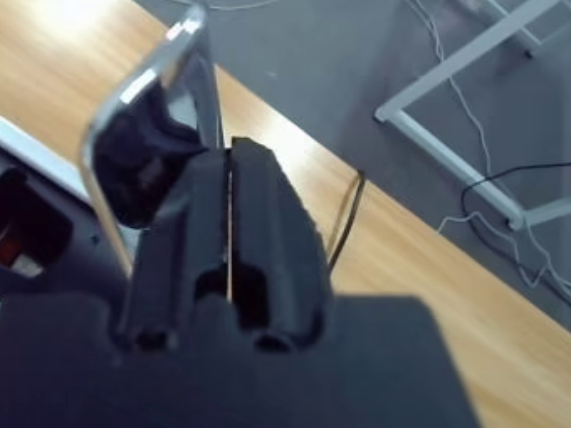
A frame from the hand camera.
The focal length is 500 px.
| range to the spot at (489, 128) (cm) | 233 |
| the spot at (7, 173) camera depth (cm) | 18 |
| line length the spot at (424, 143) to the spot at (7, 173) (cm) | 190 |
